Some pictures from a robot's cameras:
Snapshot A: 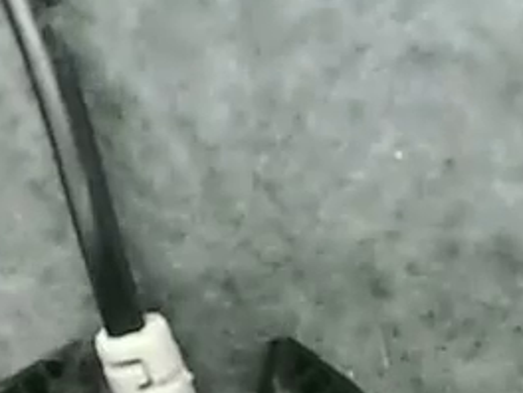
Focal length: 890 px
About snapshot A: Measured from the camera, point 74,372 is 11.2cm away.
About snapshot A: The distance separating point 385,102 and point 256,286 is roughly 2.9cm.
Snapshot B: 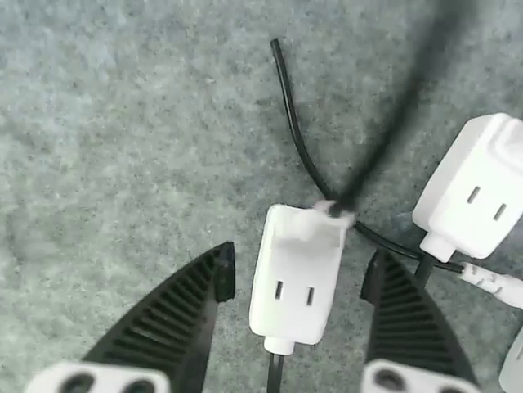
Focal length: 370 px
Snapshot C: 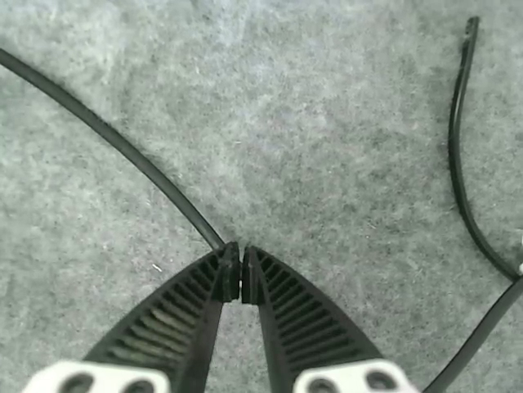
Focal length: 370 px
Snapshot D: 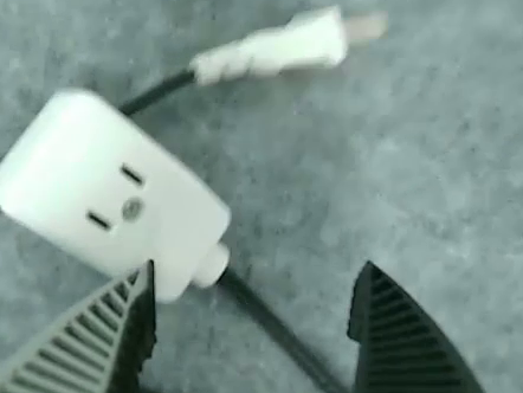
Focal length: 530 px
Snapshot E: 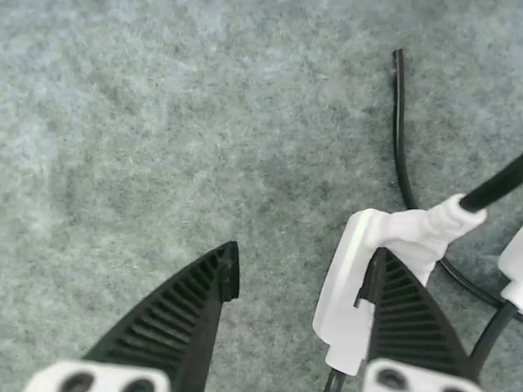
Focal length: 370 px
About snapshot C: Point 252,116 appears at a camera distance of 14.8cm.
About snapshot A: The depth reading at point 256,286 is 11.7cm.
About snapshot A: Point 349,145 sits 11.1cm from the camera.
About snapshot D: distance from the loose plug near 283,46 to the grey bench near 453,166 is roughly 8.0cm
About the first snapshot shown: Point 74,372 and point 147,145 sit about 3.0cm from each other.
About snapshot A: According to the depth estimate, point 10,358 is 11.9cm from the camera.
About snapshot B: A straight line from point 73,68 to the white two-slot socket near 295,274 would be 12.5cm long.
